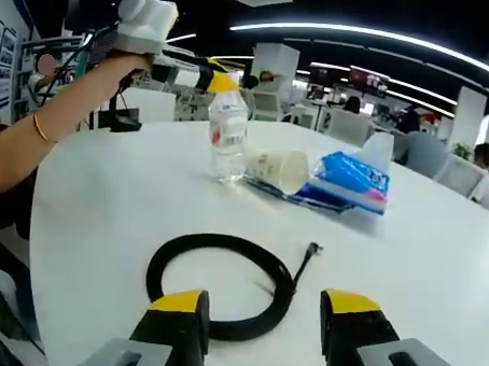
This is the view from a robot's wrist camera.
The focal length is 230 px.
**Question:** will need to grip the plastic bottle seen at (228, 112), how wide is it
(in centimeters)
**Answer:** 5.4 centimeters

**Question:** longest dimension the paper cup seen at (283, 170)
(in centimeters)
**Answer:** 10.2 centimeters

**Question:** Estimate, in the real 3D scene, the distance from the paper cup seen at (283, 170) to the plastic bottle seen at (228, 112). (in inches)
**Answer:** 4.8 inches

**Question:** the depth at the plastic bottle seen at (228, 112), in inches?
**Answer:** 12.3 inches

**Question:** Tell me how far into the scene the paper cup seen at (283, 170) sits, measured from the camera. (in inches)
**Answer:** 13.8 inches

